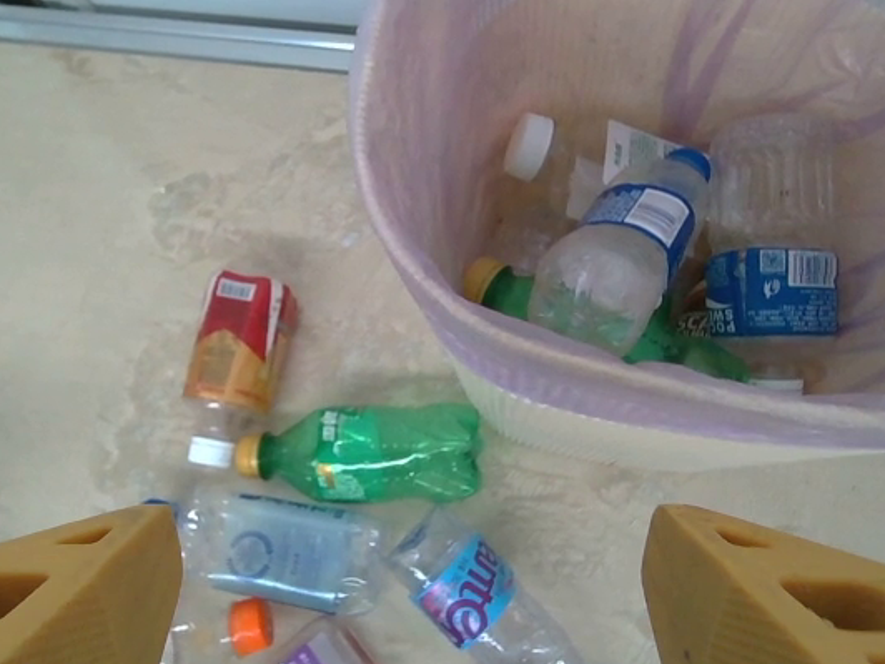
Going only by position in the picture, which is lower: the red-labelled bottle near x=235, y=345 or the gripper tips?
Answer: the gripper tips
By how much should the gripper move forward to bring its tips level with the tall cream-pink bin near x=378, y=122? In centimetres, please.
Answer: 13.0 centimetres
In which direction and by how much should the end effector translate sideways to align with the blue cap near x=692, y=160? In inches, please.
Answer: right by 6.1 inches
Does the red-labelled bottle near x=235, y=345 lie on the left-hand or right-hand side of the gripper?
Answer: left
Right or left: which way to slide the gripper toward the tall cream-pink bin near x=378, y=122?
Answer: left
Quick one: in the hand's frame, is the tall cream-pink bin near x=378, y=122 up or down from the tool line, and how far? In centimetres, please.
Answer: up by 3.1 centimetres
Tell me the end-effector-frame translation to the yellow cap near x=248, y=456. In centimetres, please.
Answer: left by 10.8 centimetres, down by 21.4 centimetres and forward by 26.8 centimetres
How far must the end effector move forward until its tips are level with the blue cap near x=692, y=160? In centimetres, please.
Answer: 29.5 centimetres
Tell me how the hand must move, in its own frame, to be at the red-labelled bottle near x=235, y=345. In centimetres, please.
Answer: left by 11.8 centimetres, down by 15.0 centimetres and forward by 30.3 centimetres
